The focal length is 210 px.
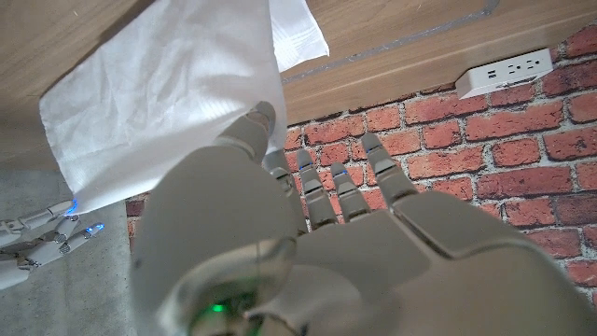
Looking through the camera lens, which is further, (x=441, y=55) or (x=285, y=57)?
(x=441, y=55)

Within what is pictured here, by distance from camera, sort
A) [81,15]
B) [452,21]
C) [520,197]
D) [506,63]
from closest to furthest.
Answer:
[81,15] → [452,21] → [506,63] → [520,197]

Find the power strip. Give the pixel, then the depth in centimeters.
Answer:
(502, 69), 44.3 centimeters

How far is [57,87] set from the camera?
0.281 metres

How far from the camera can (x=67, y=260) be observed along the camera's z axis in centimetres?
76.6

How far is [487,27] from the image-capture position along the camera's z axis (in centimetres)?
32.7

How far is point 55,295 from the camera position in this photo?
0.725 m

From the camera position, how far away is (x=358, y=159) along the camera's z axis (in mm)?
614

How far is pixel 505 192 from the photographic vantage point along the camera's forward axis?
1.682 ft

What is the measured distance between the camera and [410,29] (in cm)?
30.3

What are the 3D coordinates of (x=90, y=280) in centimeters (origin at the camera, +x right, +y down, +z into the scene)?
(-80.2, 38.9, 82.1)

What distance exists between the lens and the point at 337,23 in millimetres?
268

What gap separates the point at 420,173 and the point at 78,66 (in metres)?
0.696

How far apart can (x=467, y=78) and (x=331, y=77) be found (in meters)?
0.332

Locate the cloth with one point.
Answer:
(159,104)

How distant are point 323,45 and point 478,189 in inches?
20.72

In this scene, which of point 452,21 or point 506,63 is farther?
point 506,63

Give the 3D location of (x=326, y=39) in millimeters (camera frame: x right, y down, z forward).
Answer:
(46, -175, 296)

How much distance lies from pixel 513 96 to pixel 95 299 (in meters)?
1.505
